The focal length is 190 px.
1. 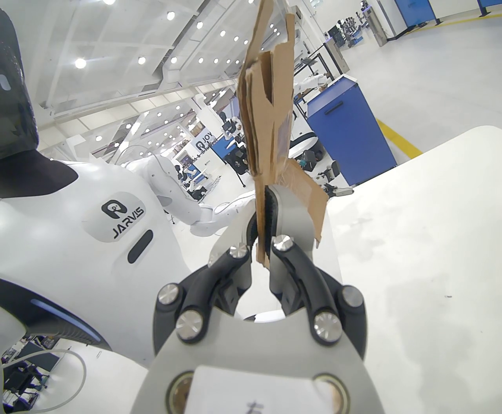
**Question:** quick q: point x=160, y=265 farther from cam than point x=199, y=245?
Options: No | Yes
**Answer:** No

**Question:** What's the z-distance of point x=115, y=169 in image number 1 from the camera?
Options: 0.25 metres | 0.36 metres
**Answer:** 0.36 metres

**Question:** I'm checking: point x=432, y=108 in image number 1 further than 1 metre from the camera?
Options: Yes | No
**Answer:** Yes

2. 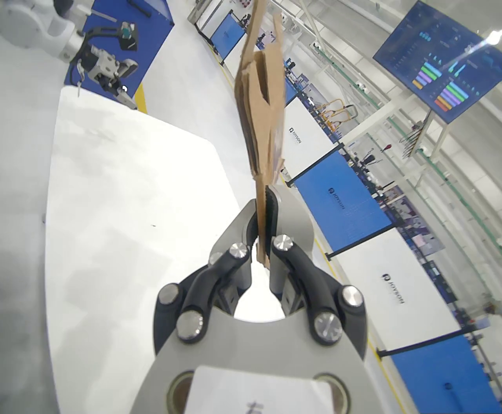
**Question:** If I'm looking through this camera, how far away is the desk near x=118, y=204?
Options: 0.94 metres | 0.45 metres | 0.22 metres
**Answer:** 0.45 metres

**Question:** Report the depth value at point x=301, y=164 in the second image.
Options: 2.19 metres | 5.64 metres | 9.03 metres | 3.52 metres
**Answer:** 3.52 metres

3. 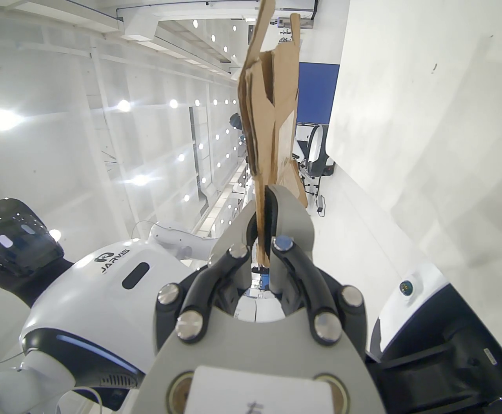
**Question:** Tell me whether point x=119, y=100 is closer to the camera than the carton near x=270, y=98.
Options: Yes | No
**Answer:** No

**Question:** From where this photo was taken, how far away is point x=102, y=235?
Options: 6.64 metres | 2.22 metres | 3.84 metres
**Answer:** 3.84 metres

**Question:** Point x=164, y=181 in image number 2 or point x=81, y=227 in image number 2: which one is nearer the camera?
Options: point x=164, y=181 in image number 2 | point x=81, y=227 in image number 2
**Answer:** point x=81, y=227 in image number 2

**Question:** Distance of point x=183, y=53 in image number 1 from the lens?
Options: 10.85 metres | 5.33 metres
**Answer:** 5.33 metres

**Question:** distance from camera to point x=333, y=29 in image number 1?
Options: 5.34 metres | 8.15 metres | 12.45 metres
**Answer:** 5.34 metres

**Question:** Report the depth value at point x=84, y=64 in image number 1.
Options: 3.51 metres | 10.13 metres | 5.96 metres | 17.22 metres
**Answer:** 3.51 metres

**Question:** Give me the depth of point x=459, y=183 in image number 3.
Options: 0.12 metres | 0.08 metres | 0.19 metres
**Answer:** 0.19 metres

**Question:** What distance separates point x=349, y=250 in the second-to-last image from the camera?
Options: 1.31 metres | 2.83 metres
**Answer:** 2.83 metres

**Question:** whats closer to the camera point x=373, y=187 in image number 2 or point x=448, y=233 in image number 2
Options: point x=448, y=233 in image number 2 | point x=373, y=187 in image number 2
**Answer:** point x=373, y=187 in image number 2

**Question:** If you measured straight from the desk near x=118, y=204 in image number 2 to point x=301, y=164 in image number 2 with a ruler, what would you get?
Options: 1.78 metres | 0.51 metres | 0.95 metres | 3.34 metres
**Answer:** 3.34 metres

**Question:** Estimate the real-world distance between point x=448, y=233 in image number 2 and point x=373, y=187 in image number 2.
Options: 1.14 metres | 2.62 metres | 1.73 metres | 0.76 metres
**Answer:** 2.62 metres

